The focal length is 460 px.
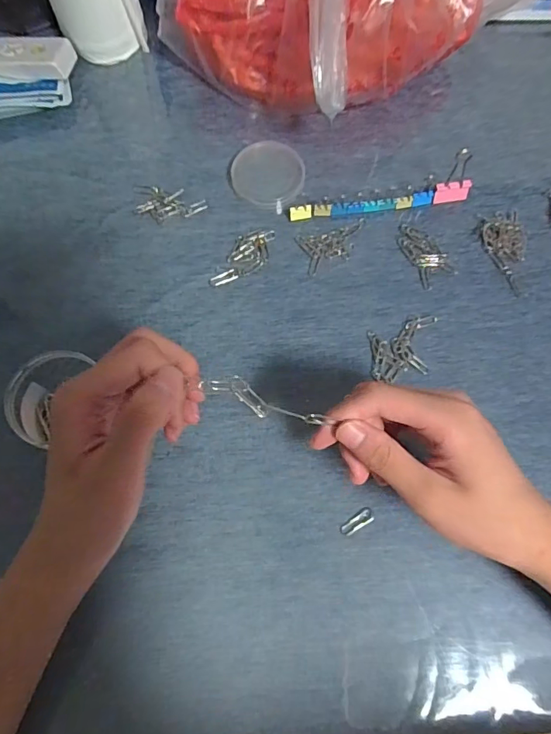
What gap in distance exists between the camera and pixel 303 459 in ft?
1.154

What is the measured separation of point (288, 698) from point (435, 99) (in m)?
0.557

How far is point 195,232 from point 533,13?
0.447 metres

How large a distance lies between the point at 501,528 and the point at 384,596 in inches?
4.84

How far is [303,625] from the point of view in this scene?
0.315 metres

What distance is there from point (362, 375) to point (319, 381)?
0.036 metres

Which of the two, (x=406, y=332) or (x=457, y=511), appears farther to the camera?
(x=406, y=332)

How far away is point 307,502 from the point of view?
34.1 centimetres

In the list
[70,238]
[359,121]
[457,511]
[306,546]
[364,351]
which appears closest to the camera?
[457,511]

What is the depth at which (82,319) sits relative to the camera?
389mm

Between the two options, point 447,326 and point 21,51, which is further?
point 21,51

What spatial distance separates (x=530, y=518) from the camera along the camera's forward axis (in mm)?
245

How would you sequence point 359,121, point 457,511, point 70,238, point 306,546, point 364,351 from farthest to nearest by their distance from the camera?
point 359,121 → point 70,238 → point 364,351 → point 306,546 → point 457,511

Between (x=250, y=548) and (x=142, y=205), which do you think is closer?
(x=250, y=548)

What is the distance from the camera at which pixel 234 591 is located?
323mm

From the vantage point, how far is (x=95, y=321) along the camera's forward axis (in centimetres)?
38.8

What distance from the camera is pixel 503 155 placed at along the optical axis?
44.7cm

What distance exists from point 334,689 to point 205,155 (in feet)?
1.499

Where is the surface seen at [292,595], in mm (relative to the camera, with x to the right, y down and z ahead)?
(12, 161, 322)

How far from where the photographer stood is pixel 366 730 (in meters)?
0.301

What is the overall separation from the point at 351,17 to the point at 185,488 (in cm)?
39.7

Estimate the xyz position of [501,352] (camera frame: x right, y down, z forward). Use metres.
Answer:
(0.189, -0.012, 0.382)

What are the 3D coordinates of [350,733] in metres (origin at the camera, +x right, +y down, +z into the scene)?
(0.050, 0.241, 0.301)
